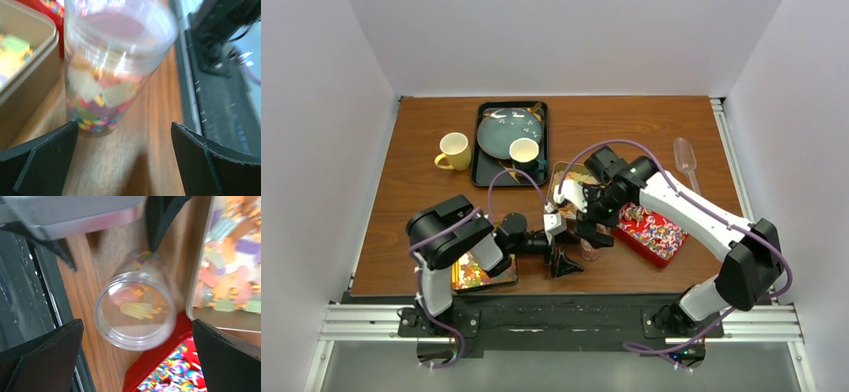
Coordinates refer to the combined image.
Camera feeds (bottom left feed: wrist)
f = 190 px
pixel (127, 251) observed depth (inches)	10
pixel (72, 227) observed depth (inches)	3
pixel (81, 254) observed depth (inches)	10
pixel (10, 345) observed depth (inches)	13
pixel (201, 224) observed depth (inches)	9
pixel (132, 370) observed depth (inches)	12
